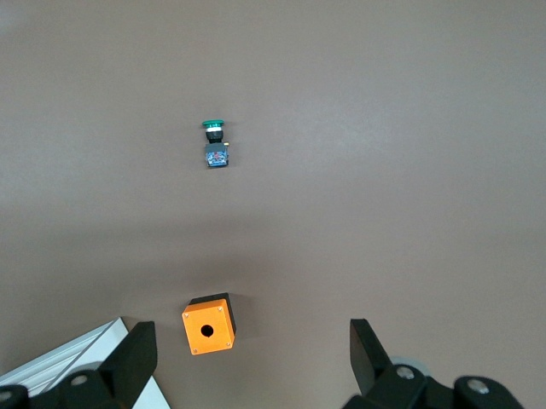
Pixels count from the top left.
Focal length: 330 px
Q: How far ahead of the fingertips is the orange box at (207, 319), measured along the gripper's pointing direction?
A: 0.377 m
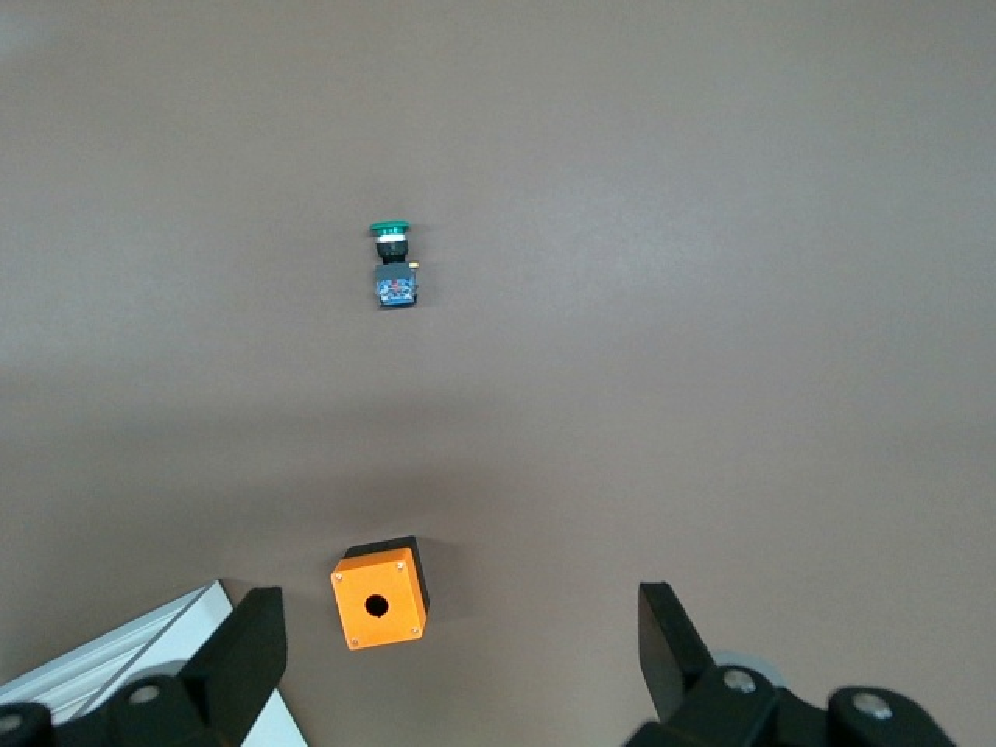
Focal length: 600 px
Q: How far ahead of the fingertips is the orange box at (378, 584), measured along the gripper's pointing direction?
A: 0.377 m
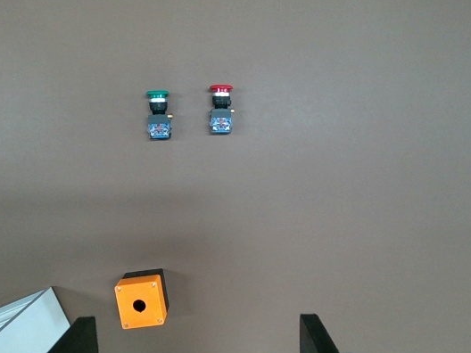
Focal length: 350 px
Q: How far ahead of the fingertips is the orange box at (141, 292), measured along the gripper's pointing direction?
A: 0.397 m
